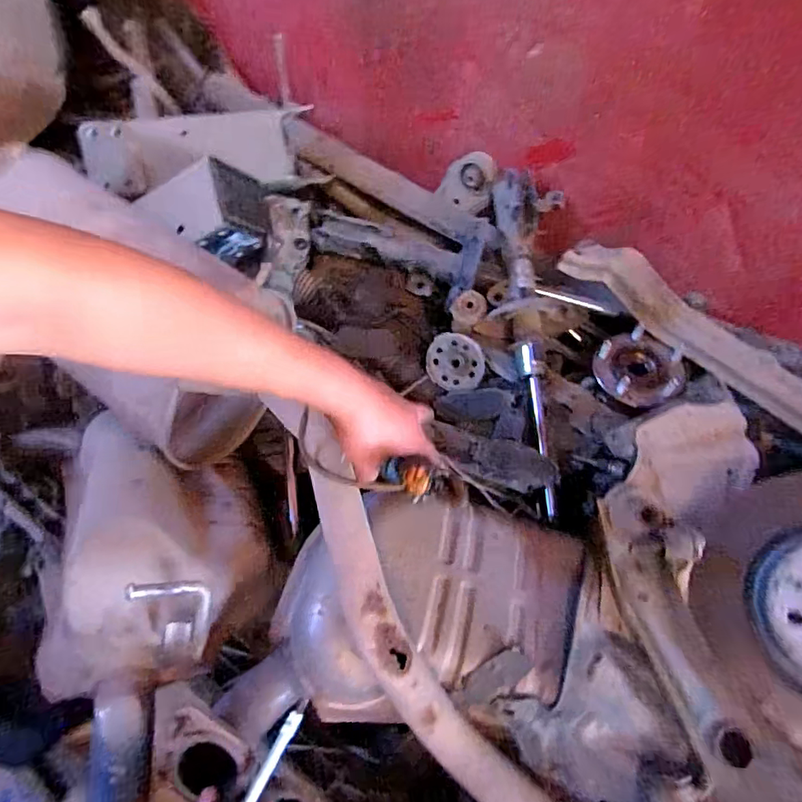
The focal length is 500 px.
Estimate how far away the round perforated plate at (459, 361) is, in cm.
86.4
